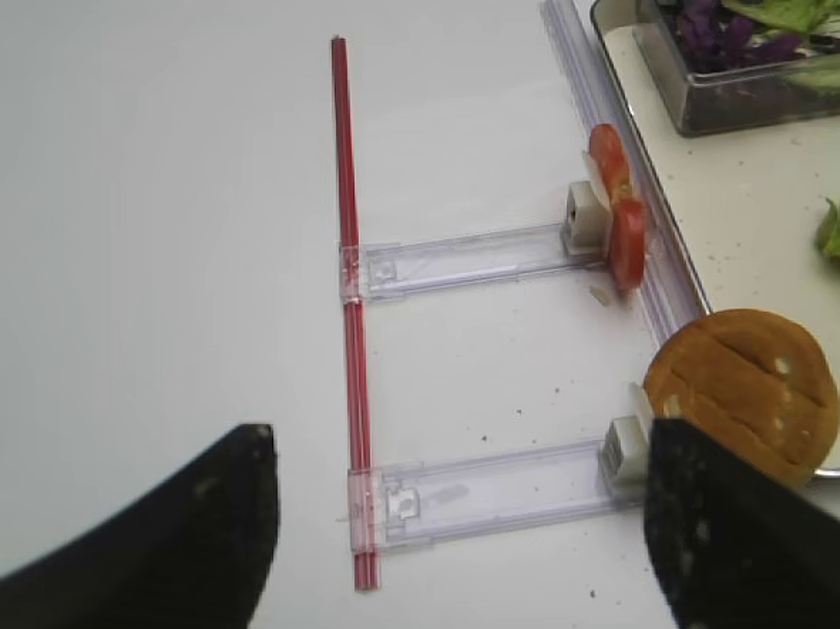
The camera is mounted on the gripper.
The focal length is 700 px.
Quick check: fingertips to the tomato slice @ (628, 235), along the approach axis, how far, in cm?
About 23.1 centimeters, forward only.
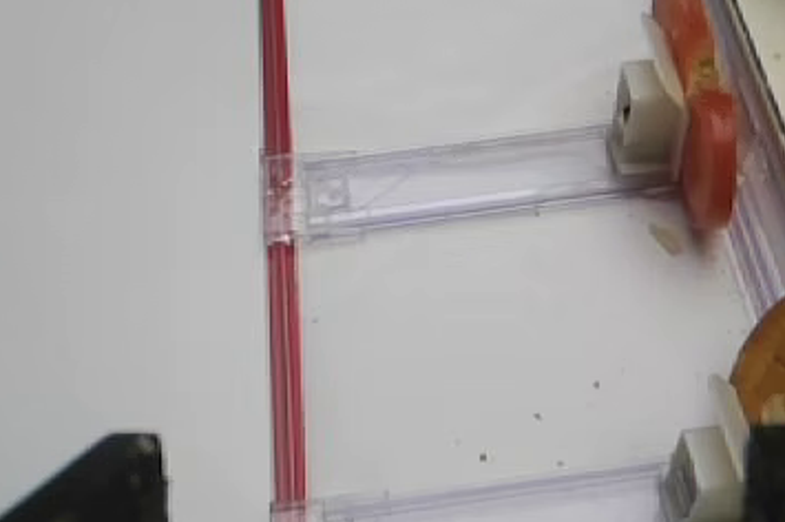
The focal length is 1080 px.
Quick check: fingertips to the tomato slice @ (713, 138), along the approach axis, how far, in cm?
About 23.2 centimeters, forward only.
